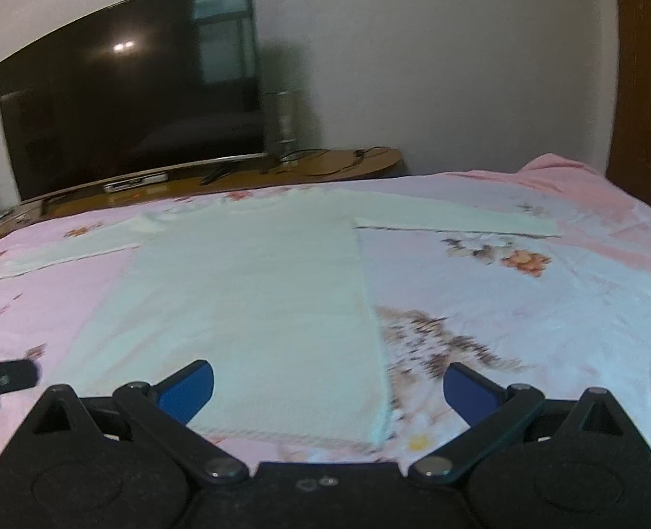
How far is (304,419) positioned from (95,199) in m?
1.34

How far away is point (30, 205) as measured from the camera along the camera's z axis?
3.969 feet

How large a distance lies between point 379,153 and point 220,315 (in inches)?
43.87

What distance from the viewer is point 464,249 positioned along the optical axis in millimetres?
510

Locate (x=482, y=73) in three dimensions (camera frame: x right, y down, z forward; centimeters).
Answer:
(65.7, -82.3, 126.7)

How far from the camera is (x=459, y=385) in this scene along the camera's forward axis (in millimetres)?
116

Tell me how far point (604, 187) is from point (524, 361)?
682 millimetres

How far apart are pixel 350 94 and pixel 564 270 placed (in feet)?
3.73

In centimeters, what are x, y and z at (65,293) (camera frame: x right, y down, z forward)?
(-40.4, 4.0, 45.1)

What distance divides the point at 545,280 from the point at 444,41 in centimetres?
122.6

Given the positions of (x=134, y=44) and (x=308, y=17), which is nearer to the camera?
(x=134, y=44)

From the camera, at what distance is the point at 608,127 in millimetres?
1319

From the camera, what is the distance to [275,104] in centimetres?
121.9

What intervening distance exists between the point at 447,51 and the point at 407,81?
22.4 cm

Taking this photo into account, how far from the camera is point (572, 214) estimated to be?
611 mm

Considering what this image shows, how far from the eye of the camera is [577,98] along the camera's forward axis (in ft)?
4.25

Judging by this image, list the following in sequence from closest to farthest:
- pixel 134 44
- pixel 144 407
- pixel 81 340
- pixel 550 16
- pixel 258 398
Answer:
1. pixel 144 407
2. pixel 258 398
3. pixel 81 340
4. pixel 134 44
5. pixel 550 16

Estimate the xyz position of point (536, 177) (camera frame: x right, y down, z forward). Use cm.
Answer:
(53.6, -23.0, 78.6)

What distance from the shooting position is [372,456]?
0.24 meters

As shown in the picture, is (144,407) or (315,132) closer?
(144,407)

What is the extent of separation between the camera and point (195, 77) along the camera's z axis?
3.378 feet

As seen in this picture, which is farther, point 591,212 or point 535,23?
point 535,23

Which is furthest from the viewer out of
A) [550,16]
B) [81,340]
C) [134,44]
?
[550,16]
